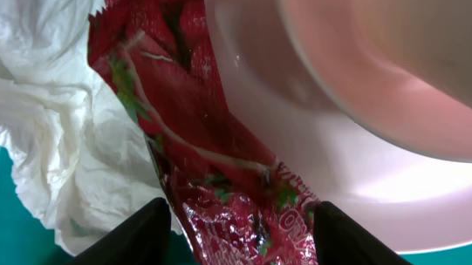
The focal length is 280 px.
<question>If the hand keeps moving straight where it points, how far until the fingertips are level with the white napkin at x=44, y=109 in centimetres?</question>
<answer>2.5 centimetres</answer>
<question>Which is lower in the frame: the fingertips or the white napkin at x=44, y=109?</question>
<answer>The fingertips</answer>
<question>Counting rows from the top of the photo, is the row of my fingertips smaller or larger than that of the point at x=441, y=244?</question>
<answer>Smaller</answer>
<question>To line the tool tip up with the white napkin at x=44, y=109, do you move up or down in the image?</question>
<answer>Up</answer>
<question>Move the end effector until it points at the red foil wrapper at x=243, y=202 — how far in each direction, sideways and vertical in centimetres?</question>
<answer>Right: 0.1 centimetres, then up: 0.7 centimetres</answer>
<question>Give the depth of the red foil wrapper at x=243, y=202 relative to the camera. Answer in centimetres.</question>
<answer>9.1 centimetres</answer>
